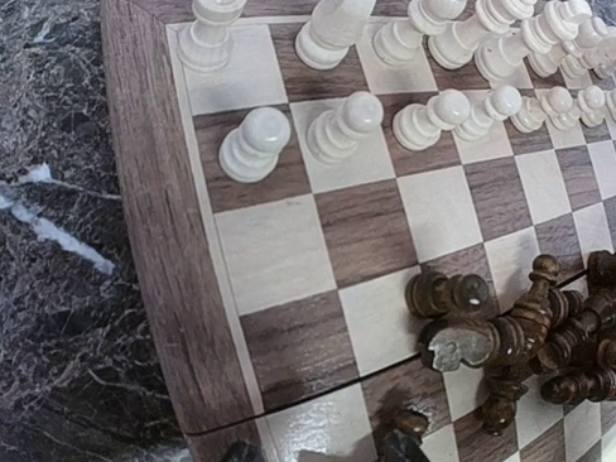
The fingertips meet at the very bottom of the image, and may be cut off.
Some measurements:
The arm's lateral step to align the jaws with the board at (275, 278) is 1.3 cm to the left.
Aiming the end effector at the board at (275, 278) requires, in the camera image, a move up.
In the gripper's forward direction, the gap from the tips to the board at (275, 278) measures 4.4 cm.
